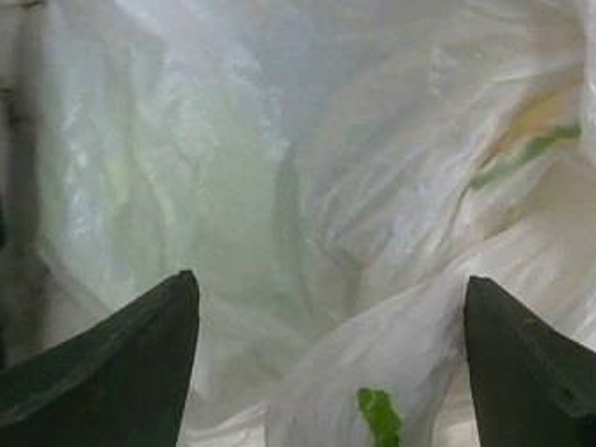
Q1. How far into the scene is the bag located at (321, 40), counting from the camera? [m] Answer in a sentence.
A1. The estimated depth of the bag located at (321, 40) from the camera is 0.202 m.

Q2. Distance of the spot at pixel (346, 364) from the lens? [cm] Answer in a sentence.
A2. Relative to the camera, the spot at pixel (346, 364) sits at a depth of 13.9 cm.

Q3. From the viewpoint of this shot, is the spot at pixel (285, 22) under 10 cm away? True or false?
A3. False.

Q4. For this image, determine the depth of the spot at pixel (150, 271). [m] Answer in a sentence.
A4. In camera coordinates, the spot at pixel (150, 271) has a depth of 0.207 m.

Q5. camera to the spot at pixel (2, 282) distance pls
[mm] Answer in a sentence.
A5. The camera sees the spot at pixel (2, 282) at a depth of 273 mm.

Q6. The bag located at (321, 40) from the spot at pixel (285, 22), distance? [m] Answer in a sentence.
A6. The estimated distance from the spot at pixel (285, 22) to the bag located at (321, 40) is 0.012 m.

